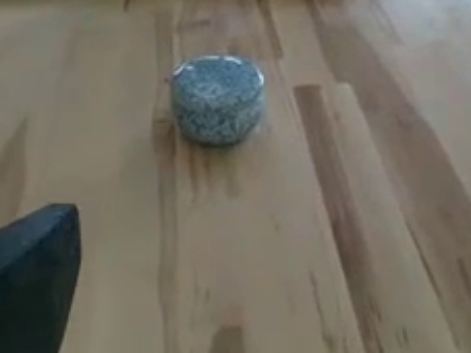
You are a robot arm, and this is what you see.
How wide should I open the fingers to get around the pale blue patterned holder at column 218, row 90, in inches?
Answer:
About 2.4 in
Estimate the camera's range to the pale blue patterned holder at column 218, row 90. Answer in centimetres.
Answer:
About 43.5 cm
